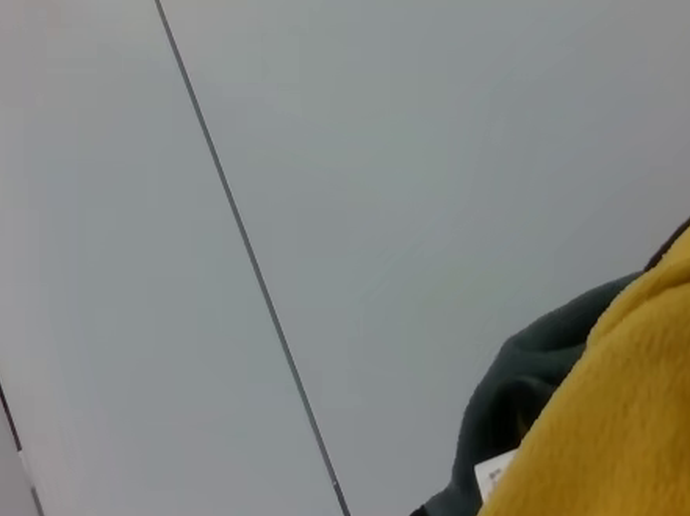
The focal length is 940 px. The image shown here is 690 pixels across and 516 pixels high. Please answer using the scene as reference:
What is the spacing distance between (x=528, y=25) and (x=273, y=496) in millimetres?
376

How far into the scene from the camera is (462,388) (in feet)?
1.826

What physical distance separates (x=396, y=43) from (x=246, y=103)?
129 mm

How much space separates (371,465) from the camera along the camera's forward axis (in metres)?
0.613

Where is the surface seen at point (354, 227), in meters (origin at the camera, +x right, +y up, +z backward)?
(0.006, 0.019, -0.591)

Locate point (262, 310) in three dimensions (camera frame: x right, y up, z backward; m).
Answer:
(-0.058, -0.037, -0.659)

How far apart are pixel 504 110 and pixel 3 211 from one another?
509mm

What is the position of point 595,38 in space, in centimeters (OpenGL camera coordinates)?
(12.4, 10.8, -47.2)

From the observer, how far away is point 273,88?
2.019ft

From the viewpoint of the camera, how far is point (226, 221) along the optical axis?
66.8cm

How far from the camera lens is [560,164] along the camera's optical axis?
49.4 cm

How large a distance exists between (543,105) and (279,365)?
0.268m

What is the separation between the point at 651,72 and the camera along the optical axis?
0.457 meters

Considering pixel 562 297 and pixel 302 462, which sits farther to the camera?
pixel 302 462

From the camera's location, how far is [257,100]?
2.055ft

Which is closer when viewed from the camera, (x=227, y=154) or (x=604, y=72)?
(x=604, y=72)

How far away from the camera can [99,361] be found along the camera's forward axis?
2.585ft

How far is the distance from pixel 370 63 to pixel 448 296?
14.5 centimetres

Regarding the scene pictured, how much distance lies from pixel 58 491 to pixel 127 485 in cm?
10.4

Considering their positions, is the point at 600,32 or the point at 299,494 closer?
the point at 600,32

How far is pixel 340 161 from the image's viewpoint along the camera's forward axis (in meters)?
0.590
